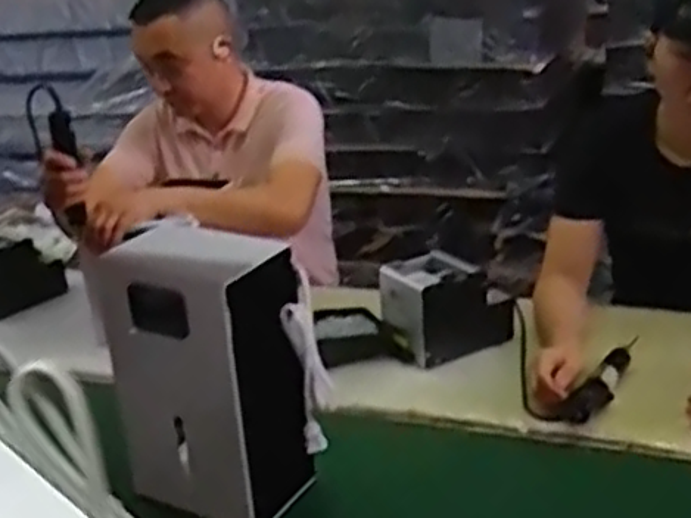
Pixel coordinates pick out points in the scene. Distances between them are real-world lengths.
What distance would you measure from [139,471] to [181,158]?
2.778 ft

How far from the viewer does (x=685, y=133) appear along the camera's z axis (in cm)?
136.1

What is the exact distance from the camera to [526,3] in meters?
2.800

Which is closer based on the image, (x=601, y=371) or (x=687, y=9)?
(x=687, y=9)

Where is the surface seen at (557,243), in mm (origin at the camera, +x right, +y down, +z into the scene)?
(371, -27, 1571)

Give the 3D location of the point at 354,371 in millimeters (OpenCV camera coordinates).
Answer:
(14, 179, 1424)

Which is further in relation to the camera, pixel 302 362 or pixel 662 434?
pixel 662 434

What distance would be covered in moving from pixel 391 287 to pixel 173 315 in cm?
53.7

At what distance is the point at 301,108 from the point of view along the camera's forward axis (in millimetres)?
1848

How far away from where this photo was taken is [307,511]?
1.173 metres

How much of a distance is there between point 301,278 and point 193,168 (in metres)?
0.859

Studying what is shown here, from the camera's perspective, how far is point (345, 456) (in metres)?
1.205

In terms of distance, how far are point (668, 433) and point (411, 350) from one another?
1.350ft

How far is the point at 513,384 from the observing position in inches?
56.59

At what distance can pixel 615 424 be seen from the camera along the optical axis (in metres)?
1.275

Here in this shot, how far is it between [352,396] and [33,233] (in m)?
1.357

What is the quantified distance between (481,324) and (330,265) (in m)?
0.620

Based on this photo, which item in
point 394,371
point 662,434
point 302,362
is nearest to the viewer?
point 302,362

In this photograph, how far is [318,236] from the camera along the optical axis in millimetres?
1926

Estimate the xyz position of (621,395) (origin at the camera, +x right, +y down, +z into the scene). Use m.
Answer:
(0.408, 0.202, 1.332)

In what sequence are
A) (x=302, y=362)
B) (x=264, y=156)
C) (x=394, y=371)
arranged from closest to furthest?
(x=302, y=362), (x=394, y=371), (x=264, y=156)

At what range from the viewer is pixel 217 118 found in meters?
1.884

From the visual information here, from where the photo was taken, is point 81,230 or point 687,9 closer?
point 687,9
